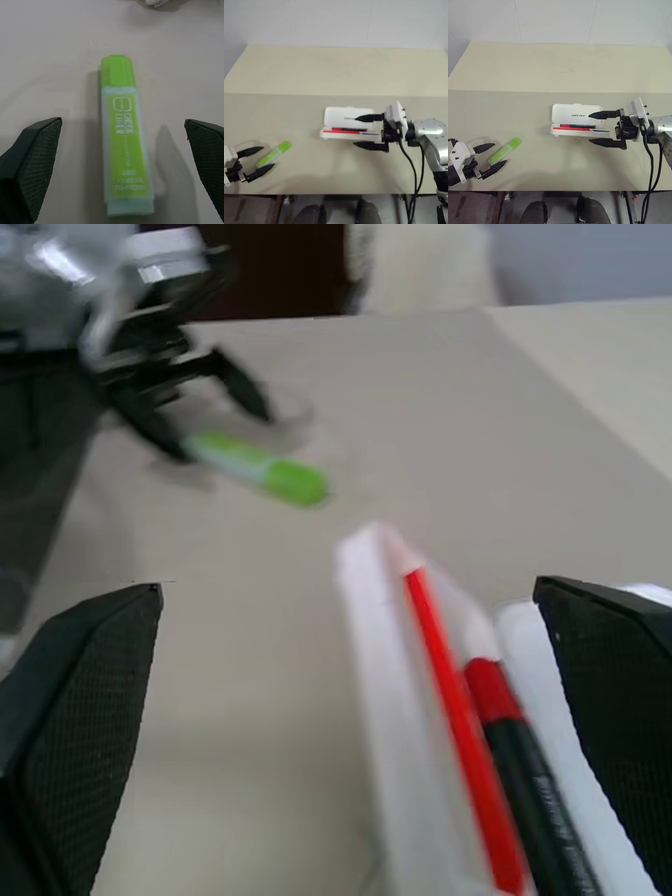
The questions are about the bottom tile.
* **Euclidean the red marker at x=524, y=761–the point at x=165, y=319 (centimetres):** 30.3
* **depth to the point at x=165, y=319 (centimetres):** 32.6
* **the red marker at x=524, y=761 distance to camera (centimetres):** 18.7
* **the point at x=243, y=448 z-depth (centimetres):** 35.3
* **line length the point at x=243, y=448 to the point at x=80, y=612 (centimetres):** 29.0
